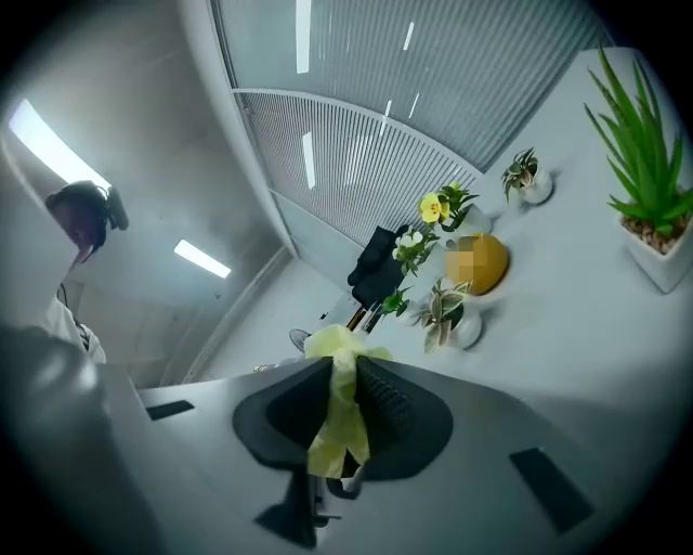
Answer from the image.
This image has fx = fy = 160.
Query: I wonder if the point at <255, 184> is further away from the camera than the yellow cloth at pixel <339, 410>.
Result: yep
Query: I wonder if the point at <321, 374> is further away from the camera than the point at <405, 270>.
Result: nope
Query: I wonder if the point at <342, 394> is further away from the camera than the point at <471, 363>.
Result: nope
